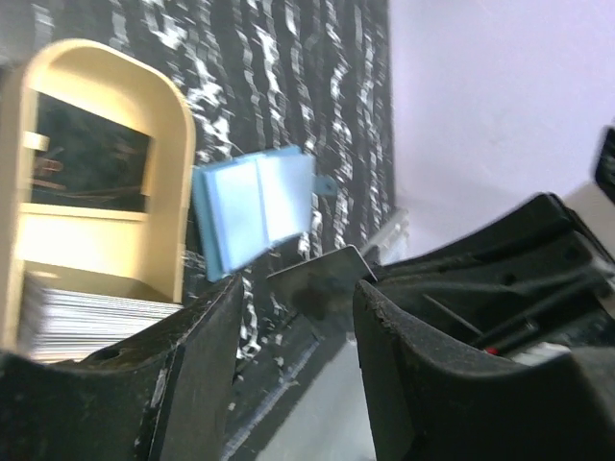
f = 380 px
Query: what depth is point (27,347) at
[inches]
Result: I'd say 6.8 inches.
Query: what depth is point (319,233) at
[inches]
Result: I'd say 20.5 inches.
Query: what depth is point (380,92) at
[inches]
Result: I'd say 26.6 inches.
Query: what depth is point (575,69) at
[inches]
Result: I'd say 24.0 inches.
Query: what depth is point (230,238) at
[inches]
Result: I'd say 13.8 inches.
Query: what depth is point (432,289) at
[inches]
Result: I'd say 8.3 inches.
